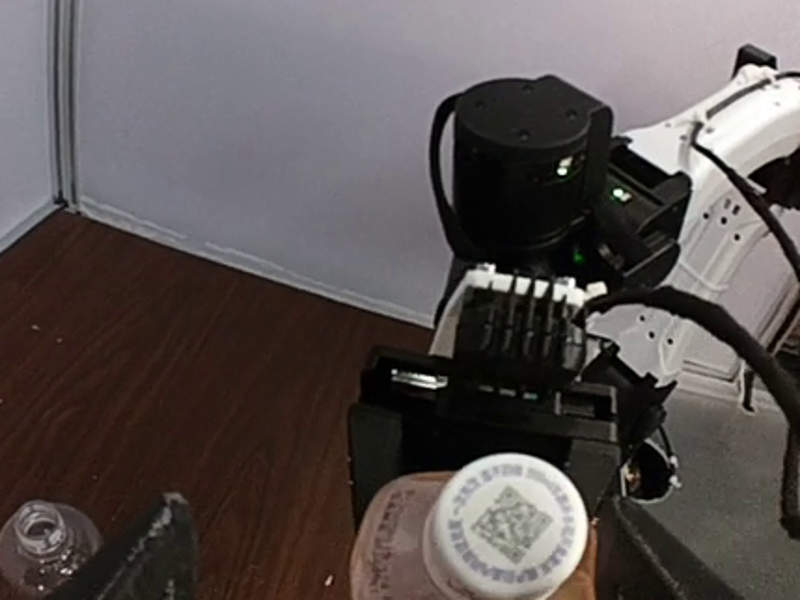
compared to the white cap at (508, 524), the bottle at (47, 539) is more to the left in this shot.
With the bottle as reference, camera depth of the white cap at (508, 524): closer.
